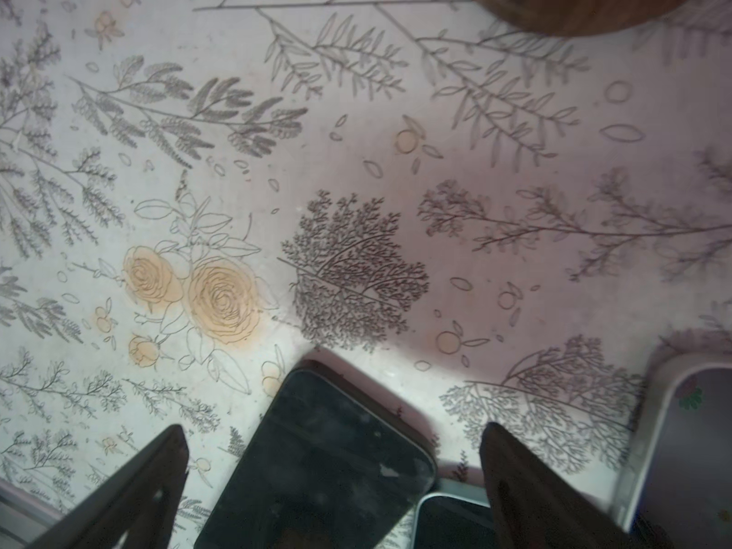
The spot at pixel (610, 361) further away than the spot at pixel (163, 378)? Answer: no
The spot at pixel (251, 405) further away than the spot at pixel (402, 41)? Answer: yes
From the camera, how far is the spot at pixel (577, 240)? Answer: It's 11.1 cm away.
Estimate the distance between the camera and the spot at pixel (493, 389). Answer: The depth is 12.7 cm.
From this vantage point, how far off is the spot at pixel (624, 320)? Answer: 11.5 cm.
What's the distance between the spot at pixel (493, 389) and the spot at pixel (402, 41)? Answer: That's roughly 12.3 cm.
